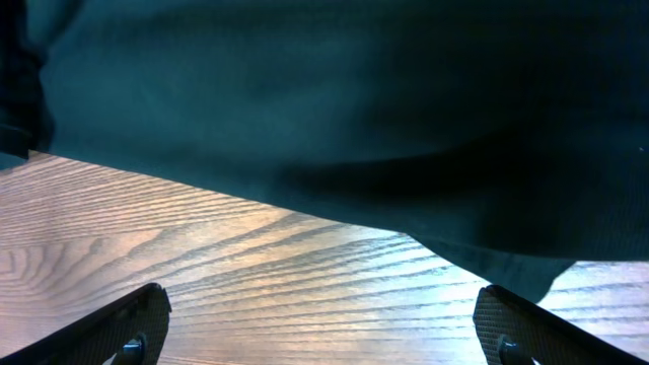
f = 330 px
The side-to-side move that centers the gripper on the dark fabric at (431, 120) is 1.7 inches to the right.
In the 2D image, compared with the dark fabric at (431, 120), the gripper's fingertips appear lower.
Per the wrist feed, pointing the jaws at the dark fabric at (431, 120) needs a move up.
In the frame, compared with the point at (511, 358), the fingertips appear higher.
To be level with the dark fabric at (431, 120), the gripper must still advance 2.2 inches.
